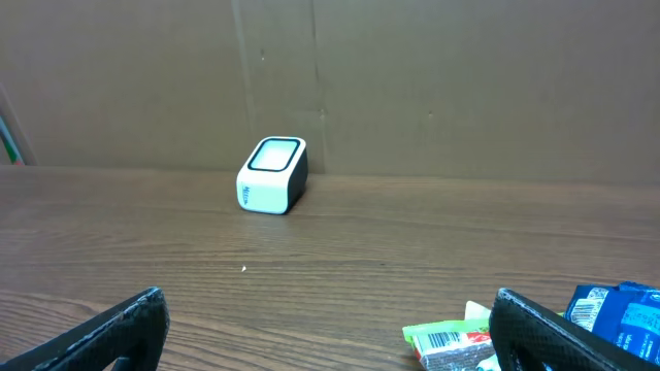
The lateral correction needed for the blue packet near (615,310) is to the right.
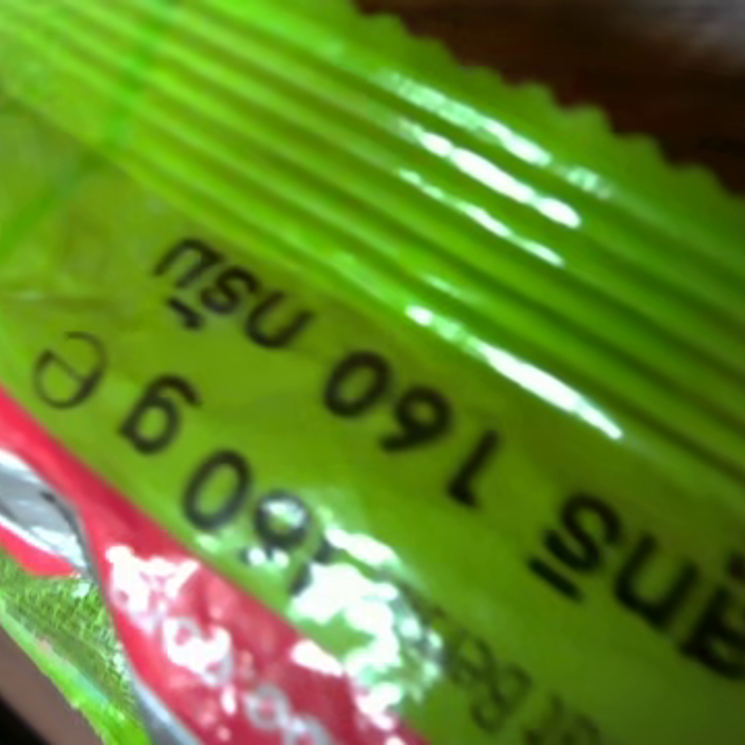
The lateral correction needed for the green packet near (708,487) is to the right.
